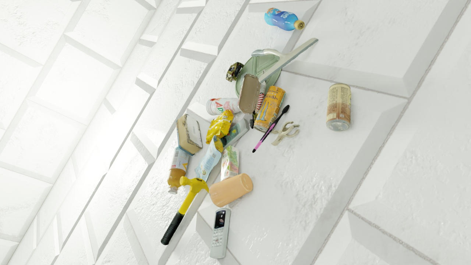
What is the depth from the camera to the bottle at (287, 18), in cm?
123.0
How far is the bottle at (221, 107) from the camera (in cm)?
127.3
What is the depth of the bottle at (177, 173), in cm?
133.4
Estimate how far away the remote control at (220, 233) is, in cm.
102.8
